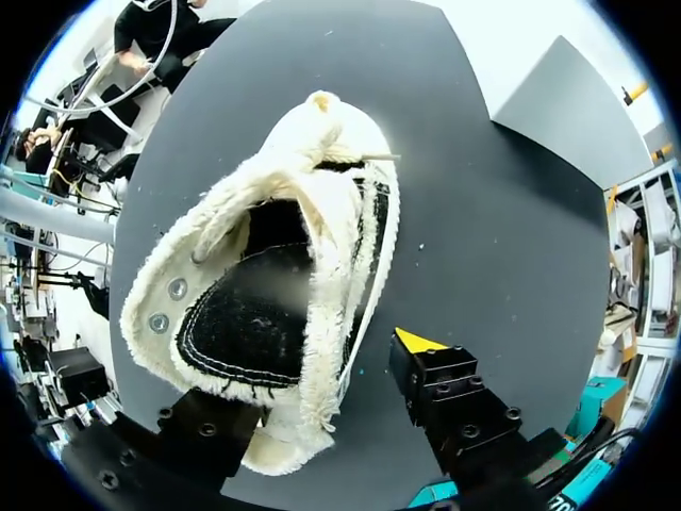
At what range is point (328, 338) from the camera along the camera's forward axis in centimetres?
6.5

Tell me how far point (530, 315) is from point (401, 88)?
0.250 meters

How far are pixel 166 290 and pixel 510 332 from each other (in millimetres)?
238

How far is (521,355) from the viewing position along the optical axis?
0.472 ft

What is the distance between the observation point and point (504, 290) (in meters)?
0.151

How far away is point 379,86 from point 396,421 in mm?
300

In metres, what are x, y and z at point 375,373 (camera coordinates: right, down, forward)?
(0.024, 0.088, 0.147)

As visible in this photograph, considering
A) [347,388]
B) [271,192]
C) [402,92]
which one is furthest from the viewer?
[402,92]

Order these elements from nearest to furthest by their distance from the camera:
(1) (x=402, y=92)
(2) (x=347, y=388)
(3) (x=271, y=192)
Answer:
(3) (x=271, y=192)
(2) (x=347, y=388)
(1) (x=402, y=92)

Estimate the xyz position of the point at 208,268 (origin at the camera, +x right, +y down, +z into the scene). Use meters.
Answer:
(-0.061, 0.007, 0.090)

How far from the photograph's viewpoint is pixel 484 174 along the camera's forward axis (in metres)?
0.162

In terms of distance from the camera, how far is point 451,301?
0.497ft

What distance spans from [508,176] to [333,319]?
210 millimetres

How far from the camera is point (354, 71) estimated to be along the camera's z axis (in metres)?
0.176

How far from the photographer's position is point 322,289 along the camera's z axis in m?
0.067

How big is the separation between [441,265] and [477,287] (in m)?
0.038

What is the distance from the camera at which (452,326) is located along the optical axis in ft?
0.490

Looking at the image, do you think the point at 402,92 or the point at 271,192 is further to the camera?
the point at 402,92

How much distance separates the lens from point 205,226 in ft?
0.244

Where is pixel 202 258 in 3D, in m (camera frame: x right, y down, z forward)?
(-0.059, 0.002, 0.083)

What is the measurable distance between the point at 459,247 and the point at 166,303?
18.6 centimetres

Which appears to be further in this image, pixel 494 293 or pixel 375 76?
pixel 375 76

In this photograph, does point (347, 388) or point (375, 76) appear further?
point (375, 76)
